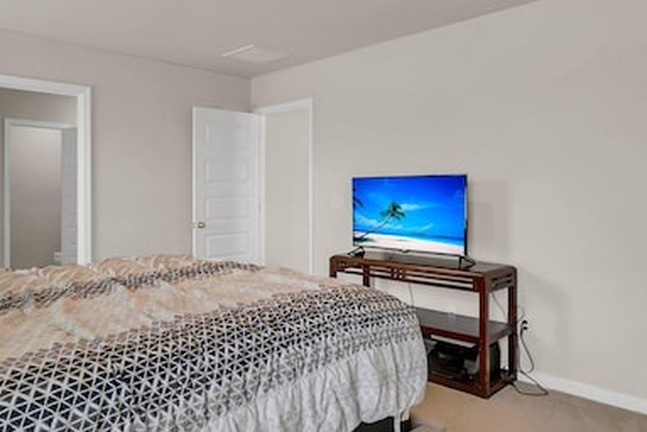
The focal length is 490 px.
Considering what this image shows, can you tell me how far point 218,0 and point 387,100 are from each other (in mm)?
1725

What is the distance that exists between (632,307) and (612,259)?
0.99ft

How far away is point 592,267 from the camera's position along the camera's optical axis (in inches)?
130

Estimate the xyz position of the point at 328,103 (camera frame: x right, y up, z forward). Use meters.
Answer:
(0.03, 1.10, 4.72)

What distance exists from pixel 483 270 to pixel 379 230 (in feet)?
3.23

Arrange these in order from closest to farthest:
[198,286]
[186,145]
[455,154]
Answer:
1. [198,286]
2. [455,154]
3. [186,145]

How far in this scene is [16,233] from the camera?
19.2 ft

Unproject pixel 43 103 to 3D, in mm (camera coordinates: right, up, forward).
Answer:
(-3360, 1347, 5511)

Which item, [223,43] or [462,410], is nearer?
[462,410]

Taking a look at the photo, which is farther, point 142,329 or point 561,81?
point 561,81

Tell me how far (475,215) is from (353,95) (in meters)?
1.58

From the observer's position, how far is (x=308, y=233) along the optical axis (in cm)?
513

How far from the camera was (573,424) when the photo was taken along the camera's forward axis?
2.97m

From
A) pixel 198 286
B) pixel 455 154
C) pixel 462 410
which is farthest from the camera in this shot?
pixel 455 154

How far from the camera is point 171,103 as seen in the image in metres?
4.74

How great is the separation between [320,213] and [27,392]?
3914 mm

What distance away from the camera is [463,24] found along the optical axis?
3.77m

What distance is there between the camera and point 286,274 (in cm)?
231

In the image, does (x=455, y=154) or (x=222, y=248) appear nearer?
(x=455, y=154)

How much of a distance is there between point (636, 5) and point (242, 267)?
279 centimetres

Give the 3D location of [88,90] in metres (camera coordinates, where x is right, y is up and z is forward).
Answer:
(-2.08, 1.12, 4.11)

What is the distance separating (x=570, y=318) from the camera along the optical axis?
3393mm

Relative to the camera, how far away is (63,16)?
11.0ft
